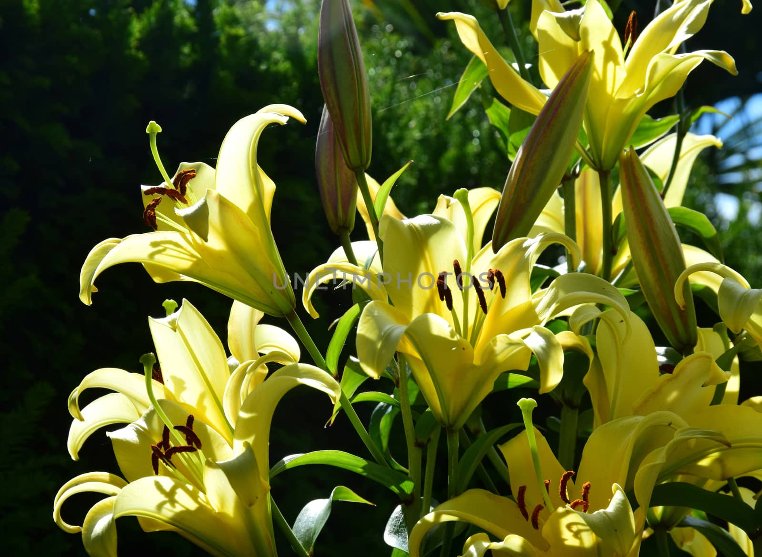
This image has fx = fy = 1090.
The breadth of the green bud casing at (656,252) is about 3 cm.
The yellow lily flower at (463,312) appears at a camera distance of 61 cm.
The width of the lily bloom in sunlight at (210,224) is 16 cm.
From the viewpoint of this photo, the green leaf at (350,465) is 62 cm away.
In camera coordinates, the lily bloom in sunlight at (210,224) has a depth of 61 cm.
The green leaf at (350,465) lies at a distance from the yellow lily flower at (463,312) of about 11 cm.
